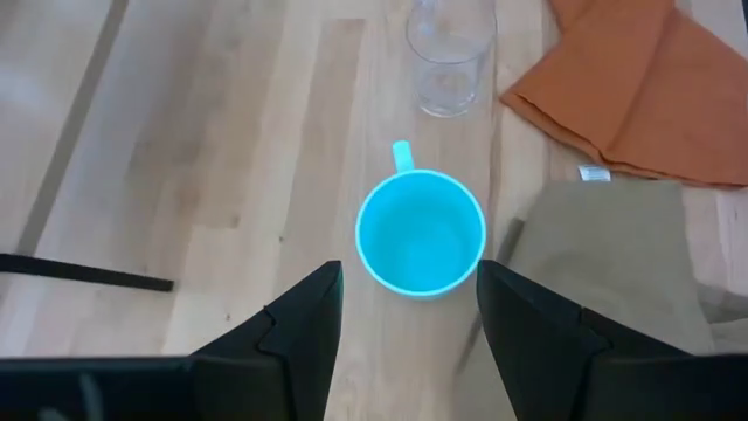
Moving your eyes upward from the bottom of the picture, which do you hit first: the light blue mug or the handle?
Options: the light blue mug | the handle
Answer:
the light blue mug
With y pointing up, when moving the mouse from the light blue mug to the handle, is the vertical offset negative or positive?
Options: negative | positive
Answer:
positive
